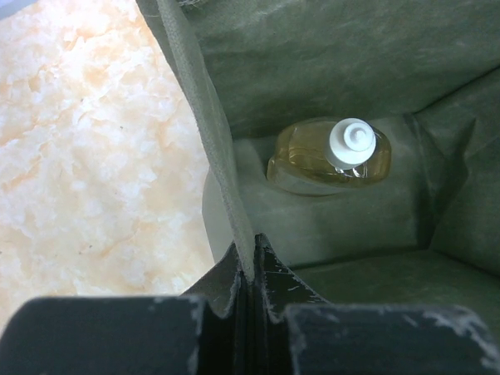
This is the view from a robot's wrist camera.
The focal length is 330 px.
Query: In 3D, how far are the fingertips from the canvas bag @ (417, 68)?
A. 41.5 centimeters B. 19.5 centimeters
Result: B
